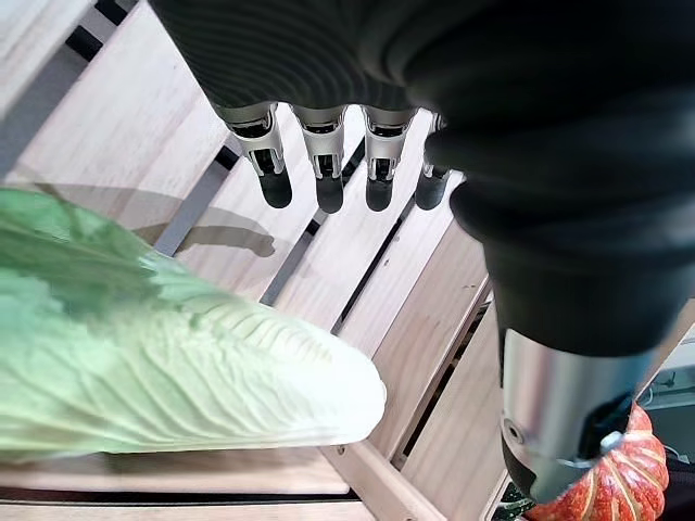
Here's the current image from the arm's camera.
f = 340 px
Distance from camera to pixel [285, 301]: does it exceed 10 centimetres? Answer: Yep.
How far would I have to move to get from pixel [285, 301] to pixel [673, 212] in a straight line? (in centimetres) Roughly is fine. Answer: About 23 centimetres, straight-line.
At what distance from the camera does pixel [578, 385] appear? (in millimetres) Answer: 62 millimetres or so.
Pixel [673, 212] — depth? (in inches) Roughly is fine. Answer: 2 inches.
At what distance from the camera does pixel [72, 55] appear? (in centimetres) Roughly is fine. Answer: 14 centimetres or so.
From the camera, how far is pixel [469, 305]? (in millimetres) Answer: Looks like 286 millimetres.
